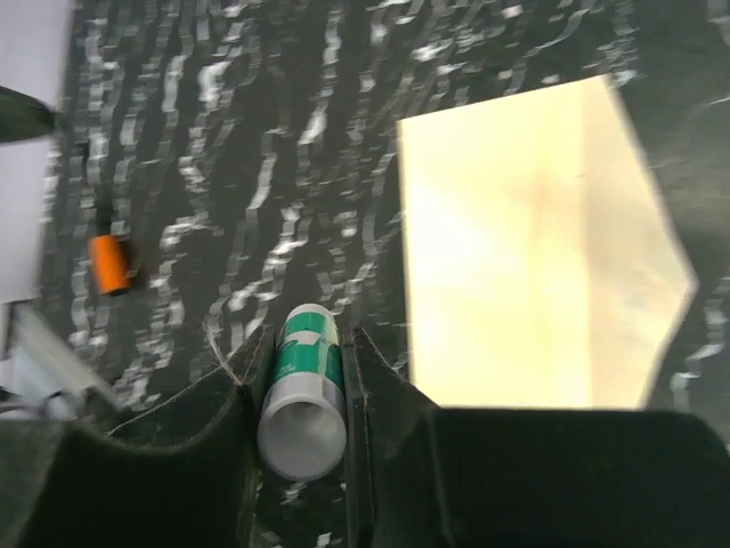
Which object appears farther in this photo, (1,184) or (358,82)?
(1,184)

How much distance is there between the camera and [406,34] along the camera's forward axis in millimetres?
333

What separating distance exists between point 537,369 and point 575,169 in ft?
0.39

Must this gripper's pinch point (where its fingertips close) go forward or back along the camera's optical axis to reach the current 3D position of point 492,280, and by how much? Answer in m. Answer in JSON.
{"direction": "forward", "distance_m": 0.167}

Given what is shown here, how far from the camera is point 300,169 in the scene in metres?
0.39

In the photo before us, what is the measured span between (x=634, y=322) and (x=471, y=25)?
0.20 meters

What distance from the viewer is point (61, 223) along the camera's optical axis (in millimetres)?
581

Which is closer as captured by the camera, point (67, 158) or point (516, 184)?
point (516, 184)

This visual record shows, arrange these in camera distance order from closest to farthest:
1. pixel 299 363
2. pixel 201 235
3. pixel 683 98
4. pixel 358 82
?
pixel 299 363, pixel 683 98, pixel 358 82, pixel 201 235

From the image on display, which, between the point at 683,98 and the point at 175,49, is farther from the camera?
the point at 175,49

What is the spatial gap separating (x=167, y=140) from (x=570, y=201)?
36.7 centimetres

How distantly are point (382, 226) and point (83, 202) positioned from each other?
39.4cm

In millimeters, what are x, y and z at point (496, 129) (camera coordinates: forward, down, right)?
(307, -88, 80)

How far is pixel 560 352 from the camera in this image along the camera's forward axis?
29.7 cm

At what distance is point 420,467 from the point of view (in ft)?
0.15

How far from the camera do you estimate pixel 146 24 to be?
1.545 ft

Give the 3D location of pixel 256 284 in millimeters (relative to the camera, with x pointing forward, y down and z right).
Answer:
(420, 9, -94)

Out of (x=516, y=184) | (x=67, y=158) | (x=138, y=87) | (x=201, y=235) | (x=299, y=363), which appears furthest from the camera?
(x=67, y=158)

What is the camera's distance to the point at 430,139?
0.33 m

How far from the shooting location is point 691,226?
261 millimetres

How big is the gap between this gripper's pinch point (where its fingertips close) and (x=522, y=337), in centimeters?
19.6

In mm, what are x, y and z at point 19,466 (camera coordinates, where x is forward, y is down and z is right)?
(31, 13, -23)

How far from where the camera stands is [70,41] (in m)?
0.54

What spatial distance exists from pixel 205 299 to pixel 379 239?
0.633 ft

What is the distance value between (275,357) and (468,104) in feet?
0.79

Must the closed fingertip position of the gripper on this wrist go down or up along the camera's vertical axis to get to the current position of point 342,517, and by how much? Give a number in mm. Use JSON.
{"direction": "down", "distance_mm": 175}

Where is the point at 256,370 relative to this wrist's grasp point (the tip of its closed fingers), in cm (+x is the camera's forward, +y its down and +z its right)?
(-4.1, 0.2, -0.7)
